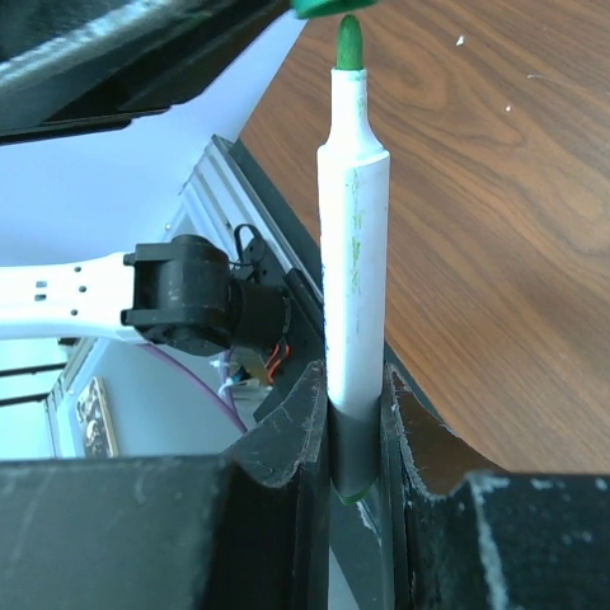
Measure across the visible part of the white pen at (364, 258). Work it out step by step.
Actual span ≈ 1.2 cm
Edge pixels: (322, 260), (387, 258)
Span in pixels = √((387 - 322)² + (260 - 258)²) = 65 px
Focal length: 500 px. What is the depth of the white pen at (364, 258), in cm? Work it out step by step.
Distance from the camera = focal length × actual span / span in pixels = 500 × 1.2 / 65 = 9.2 cm
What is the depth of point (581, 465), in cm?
29.8
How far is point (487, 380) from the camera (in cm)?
34.8
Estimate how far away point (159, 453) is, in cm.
60.6
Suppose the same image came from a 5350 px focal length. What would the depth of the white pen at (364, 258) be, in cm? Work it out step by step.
Distance from the camera = focal length × actual span / span in pixels = 5350 × 1.2 / 65 = 98.8 cm
